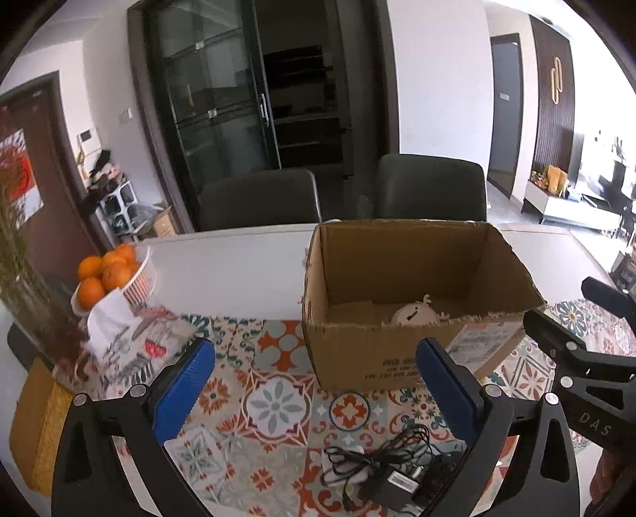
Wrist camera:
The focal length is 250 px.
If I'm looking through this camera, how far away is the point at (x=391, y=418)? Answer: 0.247 m
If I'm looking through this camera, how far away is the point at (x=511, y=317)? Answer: 0.160 m
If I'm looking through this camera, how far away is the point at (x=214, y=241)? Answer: 0.615 m
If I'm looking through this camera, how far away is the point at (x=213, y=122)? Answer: 1.264 m
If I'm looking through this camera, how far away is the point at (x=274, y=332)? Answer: 0.372 m
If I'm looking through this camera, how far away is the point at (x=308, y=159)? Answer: 3.066 m
